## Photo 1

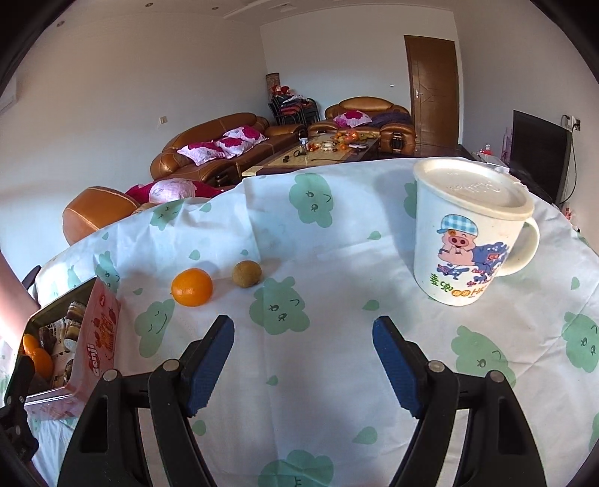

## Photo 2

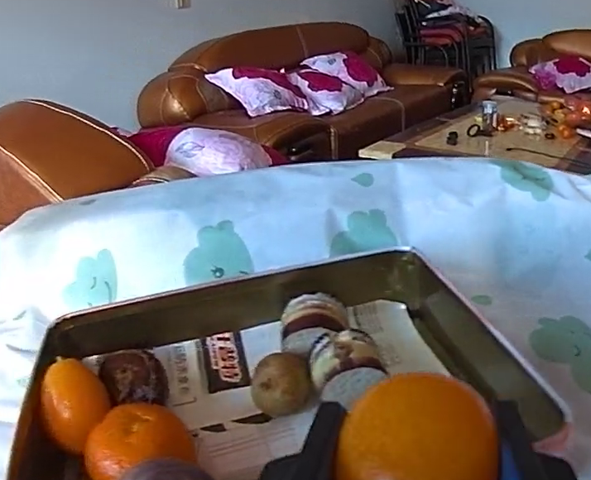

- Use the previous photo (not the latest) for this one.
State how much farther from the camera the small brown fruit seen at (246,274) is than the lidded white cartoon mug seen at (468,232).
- 3.6 in
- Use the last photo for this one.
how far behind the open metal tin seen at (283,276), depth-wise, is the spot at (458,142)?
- 57.6 in
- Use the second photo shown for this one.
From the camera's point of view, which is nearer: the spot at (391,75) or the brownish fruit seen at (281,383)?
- the brownish fruit seen at (281,383)
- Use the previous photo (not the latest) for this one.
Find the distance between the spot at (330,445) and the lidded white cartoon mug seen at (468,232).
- 5.9 in
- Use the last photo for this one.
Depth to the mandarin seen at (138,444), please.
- 6.9 in
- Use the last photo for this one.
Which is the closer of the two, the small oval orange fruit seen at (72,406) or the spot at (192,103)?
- the small oval orange fruit seen at (72,406)
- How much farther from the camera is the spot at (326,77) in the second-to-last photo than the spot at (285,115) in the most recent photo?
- 34.3 in
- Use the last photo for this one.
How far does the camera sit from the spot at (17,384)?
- 10.6 in
